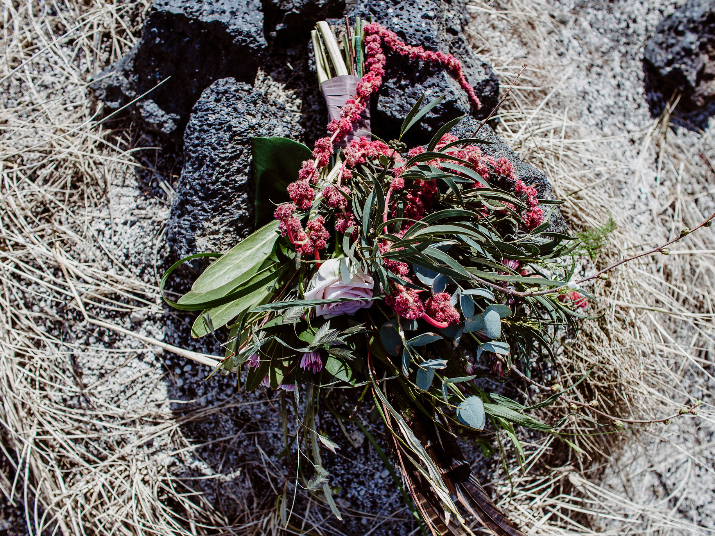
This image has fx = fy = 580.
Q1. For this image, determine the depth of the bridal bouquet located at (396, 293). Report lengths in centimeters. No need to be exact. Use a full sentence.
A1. The bridal bouquet located at (396, 293) sits 50 cm from the camera.

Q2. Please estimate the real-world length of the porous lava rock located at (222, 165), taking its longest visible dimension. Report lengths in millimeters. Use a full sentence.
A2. Along its longest axis, the porous lava rock located at (222, 165) measures 179 mm.

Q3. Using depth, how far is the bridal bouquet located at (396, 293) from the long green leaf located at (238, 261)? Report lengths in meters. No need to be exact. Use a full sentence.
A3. The Euclidean distance from the bridal bouquet located at (396, 293) to the long green leaf located at (238, 261) measures 0.16 m.

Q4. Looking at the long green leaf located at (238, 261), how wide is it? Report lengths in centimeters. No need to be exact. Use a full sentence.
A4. A gripper closing on the long green leaf located at (238, 261) needs an opening of about 3 cm.

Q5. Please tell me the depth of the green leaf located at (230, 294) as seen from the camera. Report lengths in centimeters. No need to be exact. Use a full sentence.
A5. Looking through the camera, the green leaf located at (230, 294) is about 55 cm away.

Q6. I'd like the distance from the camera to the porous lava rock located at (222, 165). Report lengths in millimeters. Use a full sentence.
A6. The distance from the camera to the porous lava rock located at (222, 165) is 579 mm.

